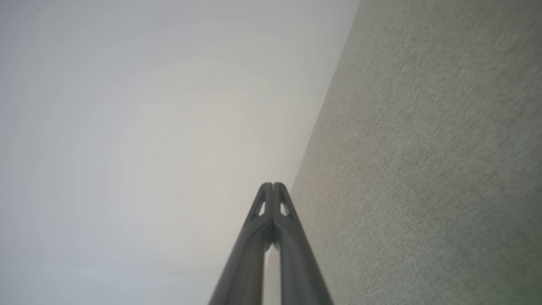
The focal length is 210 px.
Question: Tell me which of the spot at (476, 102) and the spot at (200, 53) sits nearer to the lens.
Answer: Between the spot at (476, 102) and the spot at (200, 53), the one that comes first in depth is the spot at (476, 102).

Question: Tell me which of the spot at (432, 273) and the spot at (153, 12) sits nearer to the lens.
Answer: Between the spot at (432, 273) and the spot at (153, 12), the one that comes first in depth is the spot at (432, 273).

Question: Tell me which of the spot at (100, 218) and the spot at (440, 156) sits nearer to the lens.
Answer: Between the spot at (100, 218) and the spot at (440, 156), the one that comes first in depth is the spot at (440, 156).

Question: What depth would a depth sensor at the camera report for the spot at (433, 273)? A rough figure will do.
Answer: The estimated depth of the spot at (433, 273) from the camera is 5 in.

